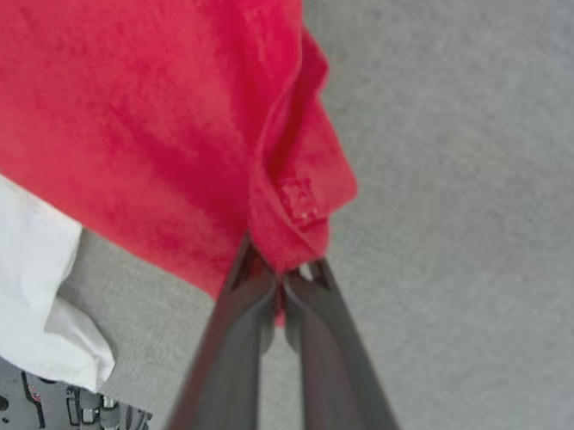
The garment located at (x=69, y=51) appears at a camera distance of 13.2 cm.
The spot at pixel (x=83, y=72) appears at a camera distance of 13.5 cm.
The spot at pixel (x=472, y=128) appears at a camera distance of 15.2 cm.
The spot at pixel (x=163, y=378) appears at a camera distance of 21.3 cm.
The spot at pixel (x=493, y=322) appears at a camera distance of 18.2 cm.
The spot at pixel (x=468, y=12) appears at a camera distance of 13.5 cm.
